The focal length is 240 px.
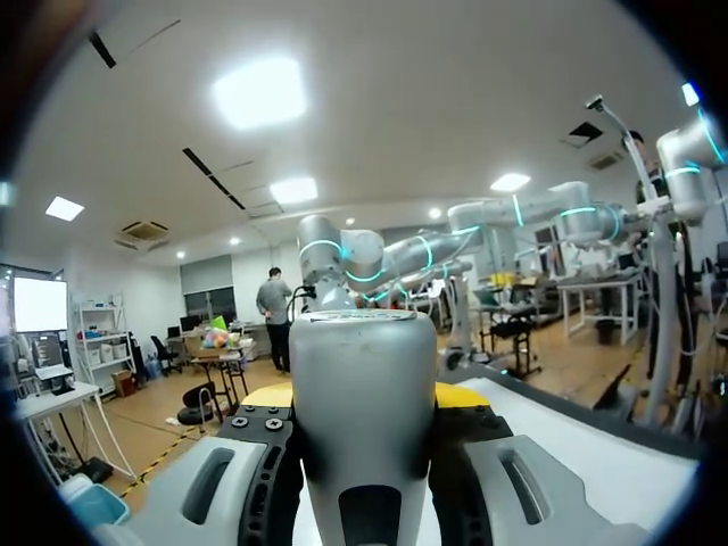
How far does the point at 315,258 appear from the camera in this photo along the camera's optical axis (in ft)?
1.665

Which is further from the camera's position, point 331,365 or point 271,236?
point 271,236

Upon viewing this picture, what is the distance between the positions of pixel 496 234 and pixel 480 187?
1.191 m

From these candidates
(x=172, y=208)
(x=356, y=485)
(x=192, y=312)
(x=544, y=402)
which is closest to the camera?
(x=356, y=485)

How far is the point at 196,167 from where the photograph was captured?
1792mm

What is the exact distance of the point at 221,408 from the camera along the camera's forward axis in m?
1.919

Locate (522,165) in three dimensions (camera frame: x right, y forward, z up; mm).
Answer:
(2417, 2918, 1833)

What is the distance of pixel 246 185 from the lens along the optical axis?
2544mm

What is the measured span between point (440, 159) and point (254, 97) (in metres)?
2.388

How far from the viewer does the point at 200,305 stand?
4324 mm

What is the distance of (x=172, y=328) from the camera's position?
155.49 inches

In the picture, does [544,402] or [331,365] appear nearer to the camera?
[331,365]

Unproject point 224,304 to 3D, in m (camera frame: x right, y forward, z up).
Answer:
(-3.075, 4.442, -0.486)

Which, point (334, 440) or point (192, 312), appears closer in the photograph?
point (334, 440)

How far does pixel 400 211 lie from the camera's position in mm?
4394

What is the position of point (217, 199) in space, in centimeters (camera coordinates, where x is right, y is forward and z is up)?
(-202.3, 261.8, 109.2)

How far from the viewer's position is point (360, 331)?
0.068m

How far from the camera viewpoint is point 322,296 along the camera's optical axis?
1.511 ft

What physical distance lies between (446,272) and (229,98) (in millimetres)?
2224

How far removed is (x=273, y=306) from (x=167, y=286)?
3.110 meters

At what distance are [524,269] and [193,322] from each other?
732.5cm

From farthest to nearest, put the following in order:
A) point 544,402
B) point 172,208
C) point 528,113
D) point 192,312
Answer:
point 192,312, point 172,208, point 528,113, point 544,402

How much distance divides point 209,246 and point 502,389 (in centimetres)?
504.8
